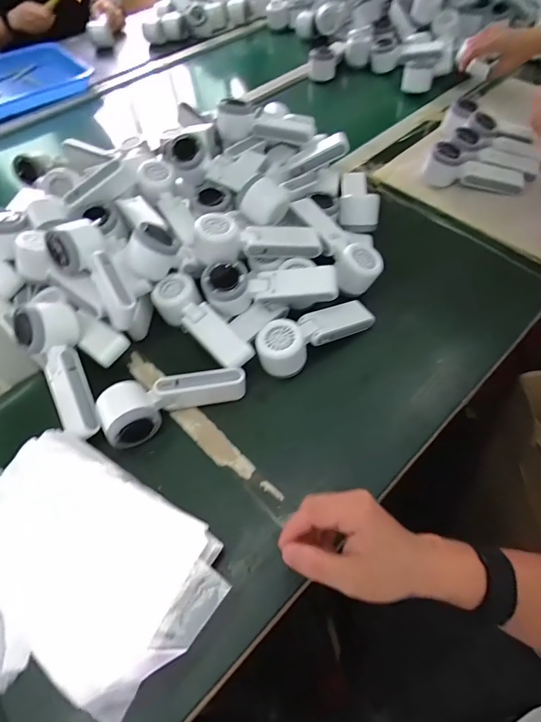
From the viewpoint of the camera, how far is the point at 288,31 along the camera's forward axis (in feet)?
3.882

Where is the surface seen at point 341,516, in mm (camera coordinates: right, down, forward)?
(56, 123, 323)

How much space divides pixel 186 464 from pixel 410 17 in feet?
3.752

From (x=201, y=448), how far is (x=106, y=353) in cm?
15.9

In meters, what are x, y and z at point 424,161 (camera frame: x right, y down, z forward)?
(0.264, -0.343, 0.703)

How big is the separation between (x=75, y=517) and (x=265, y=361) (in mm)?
257

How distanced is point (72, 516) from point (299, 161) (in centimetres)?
59.3

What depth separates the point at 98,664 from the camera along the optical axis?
0.327m

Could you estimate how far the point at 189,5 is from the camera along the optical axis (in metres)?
1.179

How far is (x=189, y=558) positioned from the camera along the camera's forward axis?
37.0cm

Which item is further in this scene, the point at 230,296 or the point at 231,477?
the point at 230,296

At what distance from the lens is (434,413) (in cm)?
48.7

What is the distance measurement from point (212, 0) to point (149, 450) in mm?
1364

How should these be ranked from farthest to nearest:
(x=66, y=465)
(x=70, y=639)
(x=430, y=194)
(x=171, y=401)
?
(x=430, y=194) → (x=171, y=401) → (x=66, y=465) → (x=70, y=639)

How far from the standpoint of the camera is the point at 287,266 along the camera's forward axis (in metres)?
0.556

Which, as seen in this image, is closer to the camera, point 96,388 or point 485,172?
point 96,388

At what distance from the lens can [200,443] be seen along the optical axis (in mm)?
471

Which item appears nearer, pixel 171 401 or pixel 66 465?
pixel 66 465

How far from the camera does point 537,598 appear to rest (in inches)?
13.57

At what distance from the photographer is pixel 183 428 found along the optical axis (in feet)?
1.582

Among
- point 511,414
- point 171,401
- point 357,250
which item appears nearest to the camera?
point 171,401

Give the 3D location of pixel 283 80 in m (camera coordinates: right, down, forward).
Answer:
(0.030, -0.656, 0.956)

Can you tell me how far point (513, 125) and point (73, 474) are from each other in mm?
978
